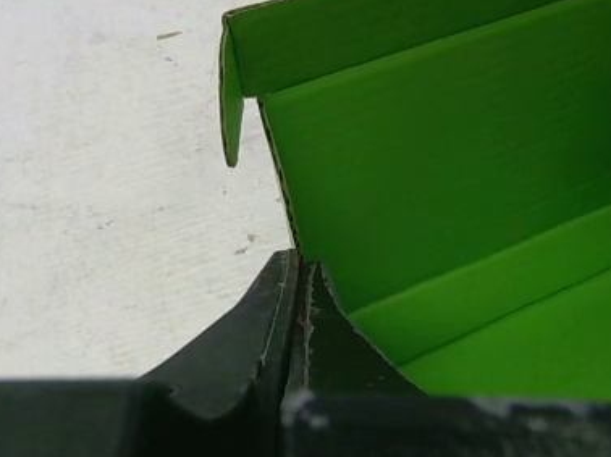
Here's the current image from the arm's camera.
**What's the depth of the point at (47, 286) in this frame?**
The depth of the point at (47, 286) is 9.6 in.

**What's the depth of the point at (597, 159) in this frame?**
The depth of the point at (597, 159) is 7.3 in.

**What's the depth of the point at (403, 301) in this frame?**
The depth of the point at (403, 301) is 7.6 in.

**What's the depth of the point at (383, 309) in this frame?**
The depth of the point at (383, 309) is 7.5 in.

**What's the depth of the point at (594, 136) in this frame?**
The depth of the point at (594, 136) is 7.0 in.

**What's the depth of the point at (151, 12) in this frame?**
The depth of the point at (151, 12) is 12.7 in.

